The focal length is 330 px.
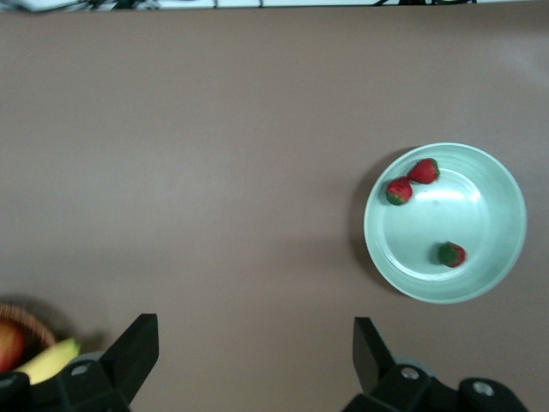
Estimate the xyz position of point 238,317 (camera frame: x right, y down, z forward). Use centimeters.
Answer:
(-5.2, 14.3, 44.3)

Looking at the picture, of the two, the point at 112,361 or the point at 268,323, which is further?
the point at 268,323

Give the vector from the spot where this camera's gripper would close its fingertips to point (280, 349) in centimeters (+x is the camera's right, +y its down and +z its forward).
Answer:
(1.5, 12.6, 28.1)

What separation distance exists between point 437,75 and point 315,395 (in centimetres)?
45.1

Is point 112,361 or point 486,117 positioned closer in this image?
point 112,361

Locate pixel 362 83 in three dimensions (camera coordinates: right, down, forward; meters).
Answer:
(0.109, -0.161, 0.424)

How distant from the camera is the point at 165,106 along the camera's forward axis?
427 mm

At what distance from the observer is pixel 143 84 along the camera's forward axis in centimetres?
42.6

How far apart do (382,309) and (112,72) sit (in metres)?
0.469

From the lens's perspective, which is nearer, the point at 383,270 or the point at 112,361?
the point at 112,361

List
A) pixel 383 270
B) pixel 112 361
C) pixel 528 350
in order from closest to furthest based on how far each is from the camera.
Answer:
1. pixel 112 361
2. pixel 383 270
3. pixel 528 350

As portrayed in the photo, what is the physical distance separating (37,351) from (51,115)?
30.5 cm

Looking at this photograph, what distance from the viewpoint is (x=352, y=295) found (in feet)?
1.444

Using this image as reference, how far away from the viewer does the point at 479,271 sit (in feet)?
1.386

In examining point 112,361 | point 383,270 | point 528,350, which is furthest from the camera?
point 528,350

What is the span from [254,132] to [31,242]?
33.0 cm

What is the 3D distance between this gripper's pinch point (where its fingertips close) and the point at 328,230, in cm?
28.4

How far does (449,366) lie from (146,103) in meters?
0.531

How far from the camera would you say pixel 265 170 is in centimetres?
43.0

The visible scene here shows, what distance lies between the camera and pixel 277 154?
42.9 cm

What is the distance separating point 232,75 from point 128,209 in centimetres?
22.1

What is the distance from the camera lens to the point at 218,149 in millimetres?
429

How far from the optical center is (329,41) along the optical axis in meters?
0.422

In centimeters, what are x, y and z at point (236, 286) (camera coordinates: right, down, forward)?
(-5.4, 10.1, 44.1)

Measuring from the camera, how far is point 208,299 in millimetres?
442

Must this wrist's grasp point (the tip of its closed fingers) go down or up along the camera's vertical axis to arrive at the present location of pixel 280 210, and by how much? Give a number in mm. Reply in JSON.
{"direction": "up", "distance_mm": 61}

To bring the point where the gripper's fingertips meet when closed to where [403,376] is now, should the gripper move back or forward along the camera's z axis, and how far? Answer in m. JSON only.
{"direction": "back", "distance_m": 0.062}
